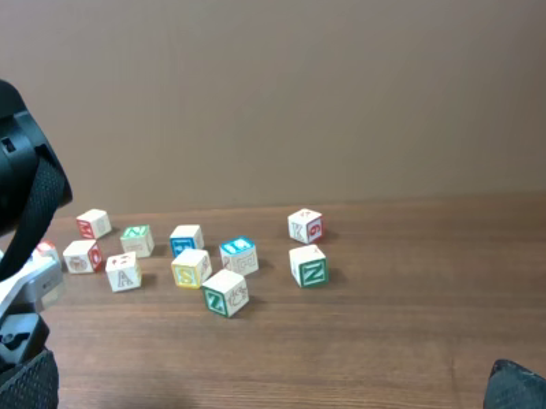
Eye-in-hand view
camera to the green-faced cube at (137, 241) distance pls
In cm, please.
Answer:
54.0
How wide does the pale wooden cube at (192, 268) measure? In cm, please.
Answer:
4.1
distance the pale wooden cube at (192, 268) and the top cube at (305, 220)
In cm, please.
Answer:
14.5
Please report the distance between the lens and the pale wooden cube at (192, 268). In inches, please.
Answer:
18.2
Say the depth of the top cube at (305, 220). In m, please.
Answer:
0.522
